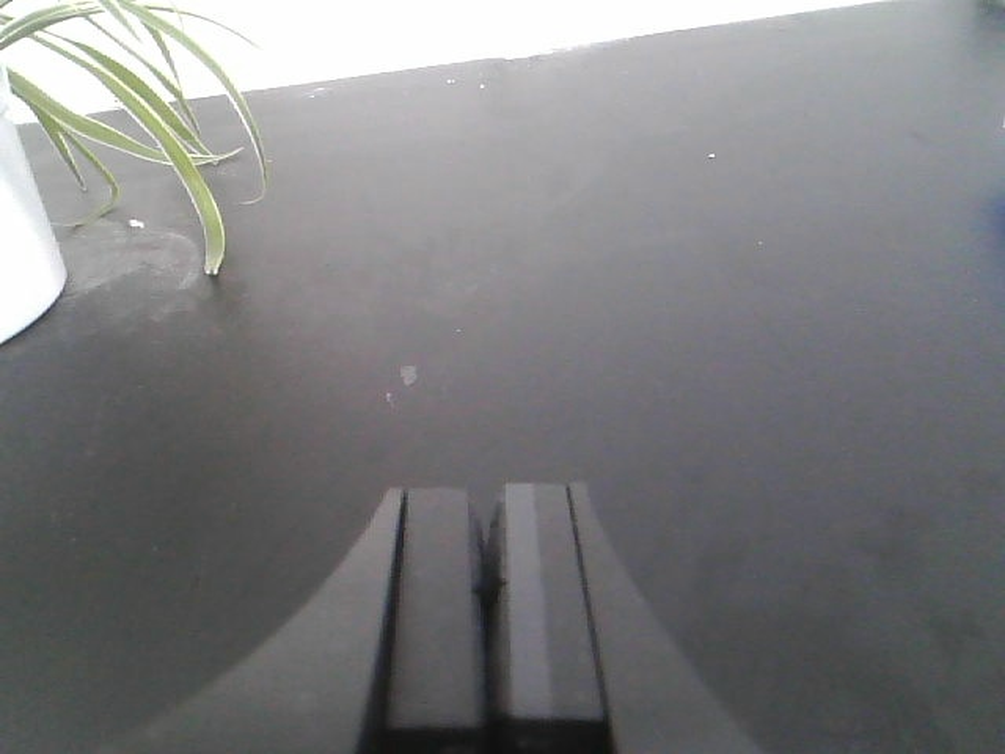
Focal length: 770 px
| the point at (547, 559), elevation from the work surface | 0.138 m |
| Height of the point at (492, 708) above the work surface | 0.144 m |
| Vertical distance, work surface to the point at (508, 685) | 0.144 m |
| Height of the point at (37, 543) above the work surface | 0.000 m |
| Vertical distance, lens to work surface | 0.219 m |
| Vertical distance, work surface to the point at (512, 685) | 0.144 m |
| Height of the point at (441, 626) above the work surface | 0.142 m |
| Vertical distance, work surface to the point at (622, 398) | 0.000 m |
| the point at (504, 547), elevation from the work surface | 0.138 m |
